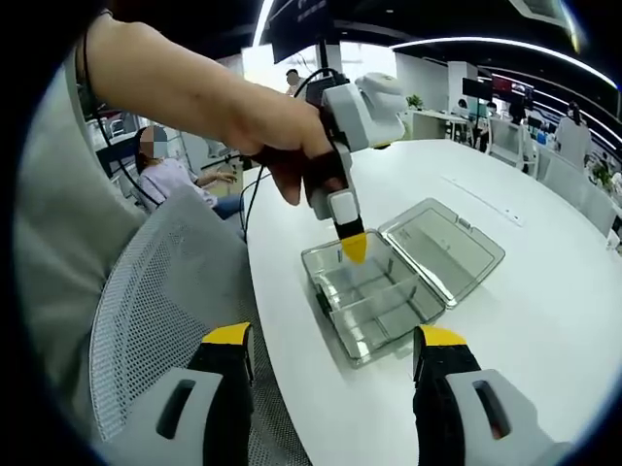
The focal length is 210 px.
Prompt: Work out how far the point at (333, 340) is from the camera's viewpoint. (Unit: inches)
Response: 9 in.

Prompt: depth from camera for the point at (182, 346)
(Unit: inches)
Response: The depth is 6 in.

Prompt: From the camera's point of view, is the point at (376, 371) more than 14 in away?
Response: Nope.

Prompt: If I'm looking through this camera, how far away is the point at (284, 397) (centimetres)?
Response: 16 cm or so.

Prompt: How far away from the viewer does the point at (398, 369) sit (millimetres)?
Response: About 180 mm from the camera.

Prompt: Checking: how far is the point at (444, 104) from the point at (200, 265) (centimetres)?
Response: About 575 cm apart.

